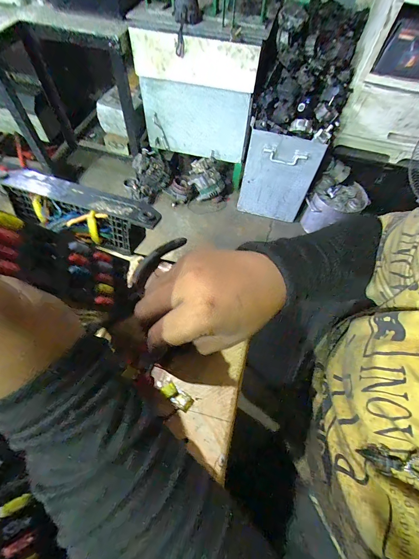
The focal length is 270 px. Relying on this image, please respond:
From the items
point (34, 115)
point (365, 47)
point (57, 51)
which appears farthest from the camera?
point (34, 115)

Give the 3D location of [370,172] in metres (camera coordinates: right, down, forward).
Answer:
(0.745, -0.496, 1.230)

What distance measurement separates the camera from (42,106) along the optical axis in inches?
50.68

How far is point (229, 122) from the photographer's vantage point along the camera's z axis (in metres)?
1.217

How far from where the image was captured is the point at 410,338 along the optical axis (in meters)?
0.219

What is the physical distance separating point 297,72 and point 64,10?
3.139 feet

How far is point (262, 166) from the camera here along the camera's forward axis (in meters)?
1.186

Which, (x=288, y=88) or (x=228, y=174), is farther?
(x=228, y=174)

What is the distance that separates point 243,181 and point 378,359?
1194mm

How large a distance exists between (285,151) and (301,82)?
249mm

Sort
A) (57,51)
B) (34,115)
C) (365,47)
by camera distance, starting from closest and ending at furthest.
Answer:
1. (365,47)
2. (57,51)
3. (34,115)

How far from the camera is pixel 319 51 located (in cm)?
101.0

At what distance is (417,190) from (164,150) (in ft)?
3.843

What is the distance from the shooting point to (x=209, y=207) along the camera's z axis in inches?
58.18

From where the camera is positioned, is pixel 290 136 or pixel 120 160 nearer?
pixel 290 136

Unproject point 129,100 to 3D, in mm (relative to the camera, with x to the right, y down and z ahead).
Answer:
(-365, -821, 1219)

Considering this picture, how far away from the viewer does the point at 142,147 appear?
138.7 centimetres

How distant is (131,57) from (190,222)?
721 millimetres

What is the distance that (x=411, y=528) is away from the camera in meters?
0.183

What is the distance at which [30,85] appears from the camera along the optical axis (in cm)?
121.0

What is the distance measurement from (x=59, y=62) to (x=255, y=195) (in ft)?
3.345

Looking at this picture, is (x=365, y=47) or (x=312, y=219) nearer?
(x=365, y=47)

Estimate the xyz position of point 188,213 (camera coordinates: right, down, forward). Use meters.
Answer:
(-0.115, -0.361, 1.452)
